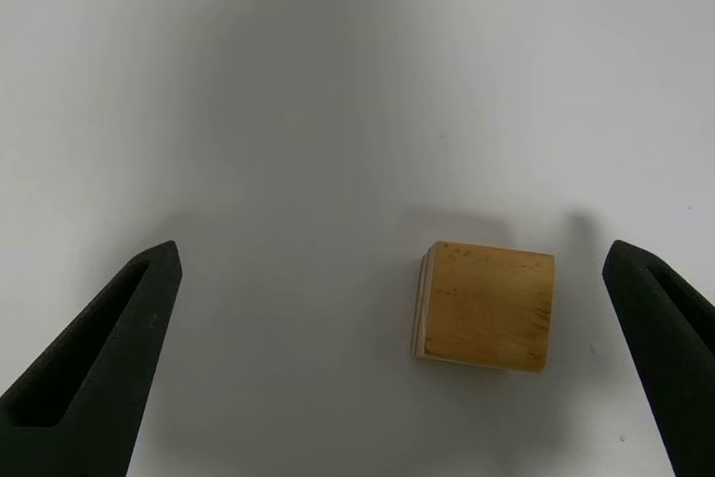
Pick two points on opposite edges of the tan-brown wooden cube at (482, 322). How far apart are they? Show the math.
Real size ≈ 2.7 cm
Edge pixels: (477, 366), (492, 247)
Size in pixels = √((492 − 477)² + (366 − 247)²) = 120 px
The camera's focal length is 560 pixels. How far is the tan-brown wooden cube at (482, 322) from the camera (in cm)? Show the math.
Depth = focal length × real size / size in pixels = 560 × 2.7 / 120 = 12.6 cm
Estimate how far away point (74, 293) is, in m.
0.145
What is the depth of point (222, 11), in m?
0.167
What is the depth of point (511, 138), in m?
0.166
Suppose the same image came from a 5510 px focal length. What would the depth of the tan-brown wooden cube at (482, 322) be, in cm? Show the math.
Depth = focal length × real size / size in pixels = 5510 × 2.7 / 120 = 124.0 cm
